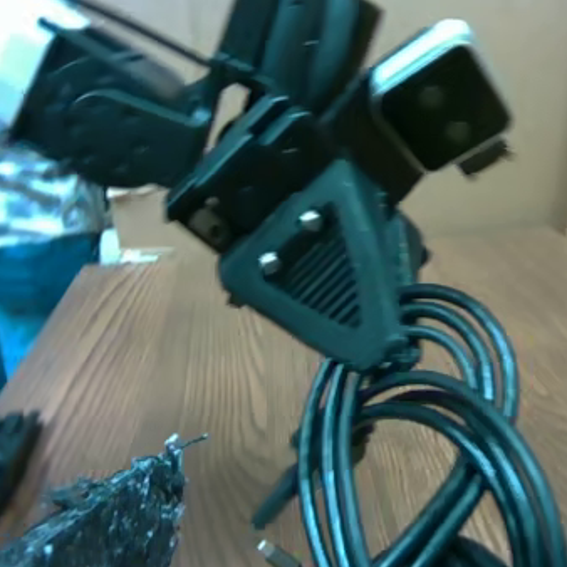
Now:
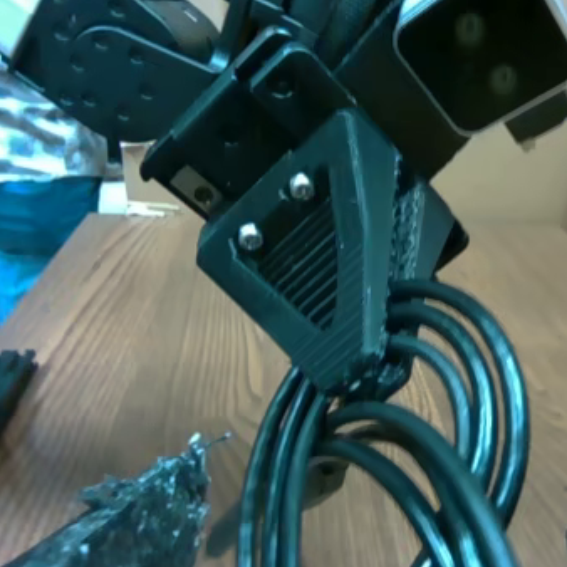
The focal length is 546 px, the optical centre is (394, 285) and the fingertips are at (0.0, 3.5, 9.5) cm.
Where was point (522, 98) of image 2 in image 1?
[470, 144]
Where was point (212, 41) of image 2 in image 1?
[186, 94]
